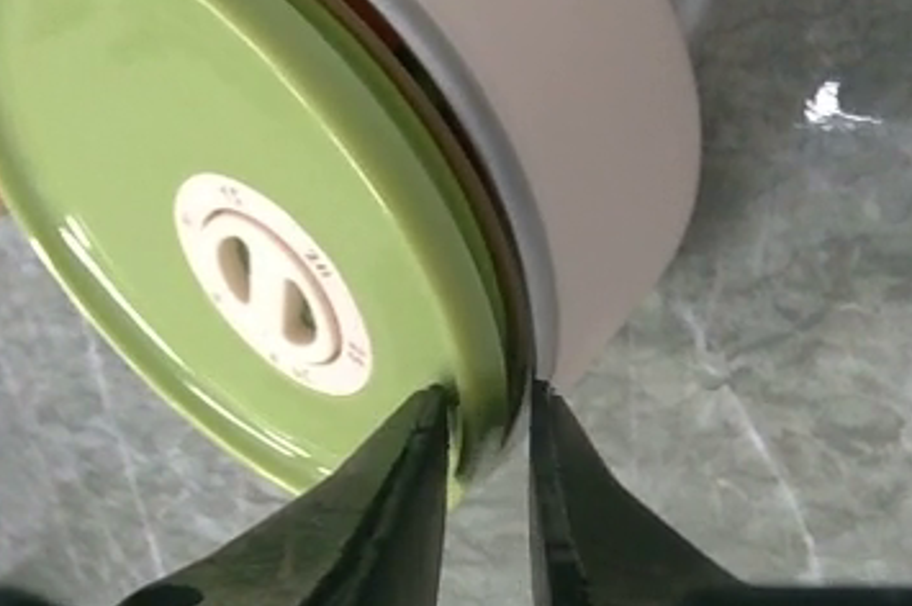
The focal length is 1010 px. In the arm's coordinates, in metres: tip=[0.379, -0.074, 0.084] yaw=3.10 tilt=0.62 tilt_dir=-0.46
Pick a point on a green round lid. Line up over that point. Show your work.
Green round lid: at (211, 165)
Where the gripper would land: (484, 412)
Gap right in the picture ≈ -0.046 m
Gap up in the picture ≈ 0.028 m
Picture right, in the arm's axes = (cos(yaw), sin(yaw)) = (cos(3.10), sin(3.10)) = (-0.999, 0.042)
Picture up, in the arm's axes = (-sin(yaw), cos(yaw)) = (-0.042, -0.999)
Move = gap right × picture right + gap up × picture up = -0.046 × (-0.999, 0.042) + 0.028 × (-0.042, -0.999) = (0.045, -0.030) m
Goal = tip + move = (0.379, -0.074) + (0.045, -0.030) = (0.424, -0.104) m
Length of the move = √(0.045² + (-0.030)²) = 0.054 m
Already lined up (within 0.02 m)? 0.054 ≥ 0.02, so no
